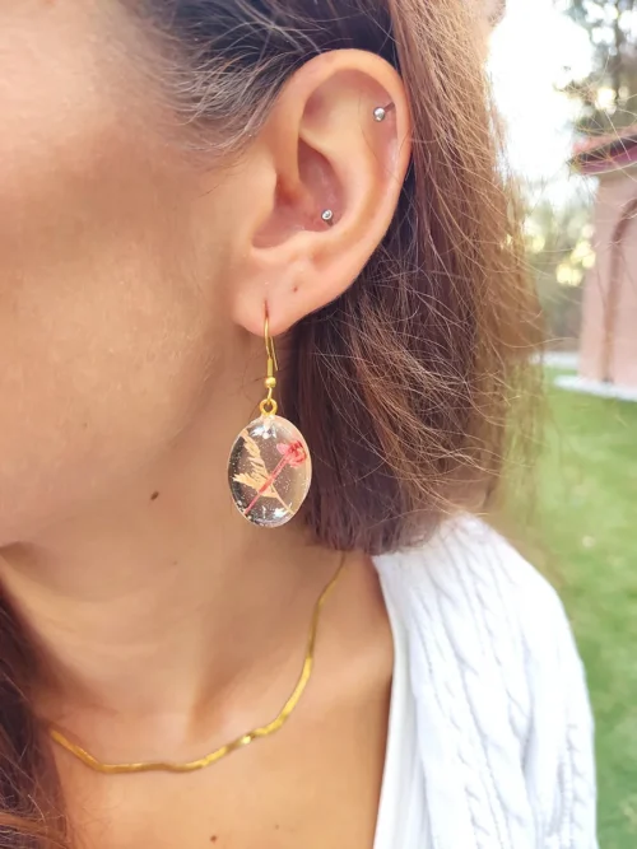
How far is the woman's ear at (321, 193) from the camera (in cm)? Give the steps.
Endpoints: (355, 49), (275, 336)
Actual span ≈ 6.5 cm
Apparent span = √((355 − 275)² + (336 − 49)²) = 298 px
Focal length ≈ 610 px
Distance from the camera = focal length × actual span ÷ apparent span = 610 × 6.5 ÷ 298 = 13.3 cm
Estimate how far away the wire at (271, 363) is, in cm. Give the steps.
Endpoints: (267, 311), (267, 416)
Actual span ≈ 2.2 cm
Apparent span = 416 − 311 = 105 px
Distance from the camera = focal length × actual span ÷ apparent span = 610 × 2.2 ÷ 105 = 12.8 cm
